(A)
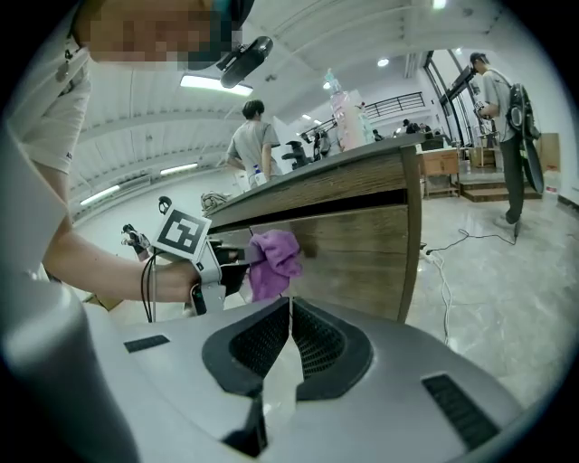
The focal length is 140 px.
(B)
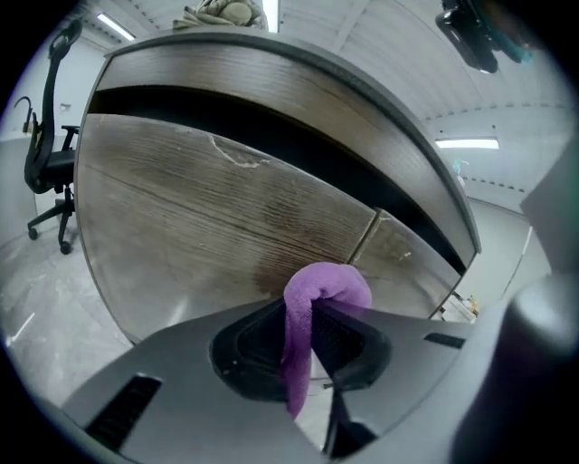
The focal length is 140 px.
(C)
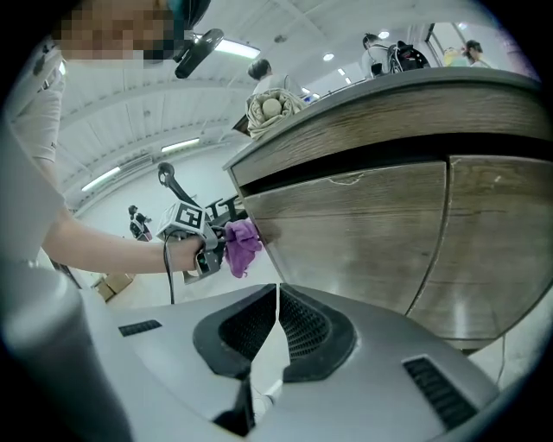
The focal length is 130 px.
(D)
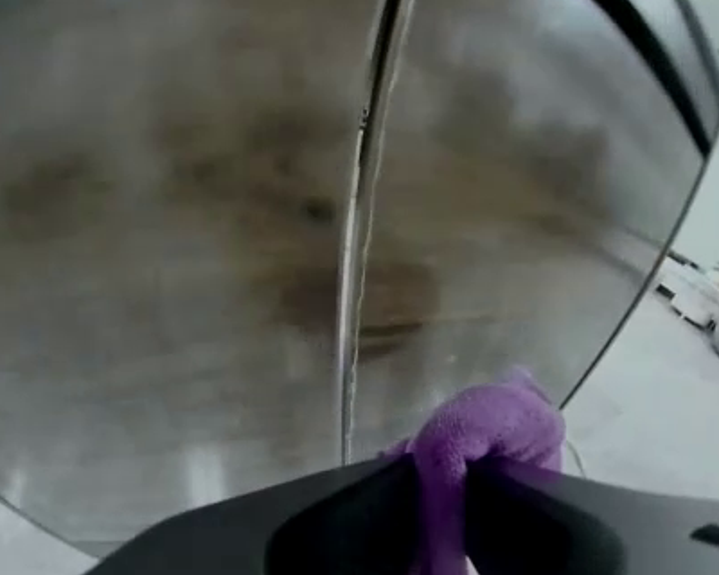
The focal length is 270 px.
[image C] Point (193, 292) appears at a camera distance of 111 cm.
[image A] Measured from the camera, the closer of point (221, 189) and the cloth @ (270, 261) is the cloth @ (270, 261).
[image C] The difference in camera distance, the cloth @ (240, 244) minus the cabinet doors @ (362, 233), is 17 cm.
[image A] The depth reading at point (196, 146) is 318 cm.
